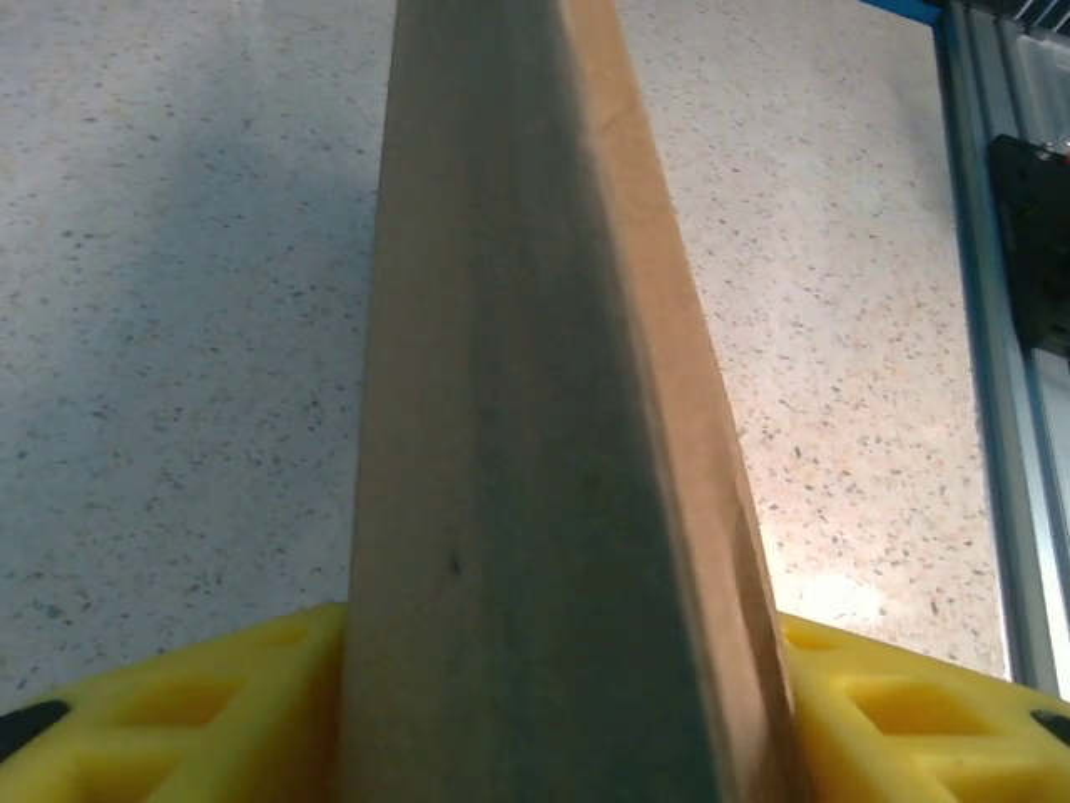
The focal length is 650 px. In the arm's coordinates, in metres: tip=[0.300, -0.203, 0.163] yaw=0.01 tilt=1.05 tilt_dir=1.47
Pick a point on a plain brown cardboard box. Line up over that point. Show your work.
Plain brown cardboard box: at (562, 636)
Where the gripper would land: (543, 639)
Offset right in the picture ≈ -0.004 m
Offset up in the picture ≈ -0.006 m
Picture right, in the arm's axes = (cos(yaw), sin(yaw)) = (cos(0.01), sin(0.01)) = (1.000, 0.010)
Picture up, in the arm's axes = (-sin(yaw), cos(yaw)) = (-0.010, 1.000)
Move = offset right × picture right + offset up × picture up = -0.004 × (1.000, 0.010) + (-0.006) × (-0.010, 1.000) = (-0.004, -0.006) m
Goal = tip + move = (0.300, -0.203) + (-0.004, -0.006) = (0.296, -0.209) m
Distance to move = √((-0.004)² + (-0.006)²) = 0.007 m
Lined up before the move (within 0.02 m)? 0.007 < 0.02, so yes
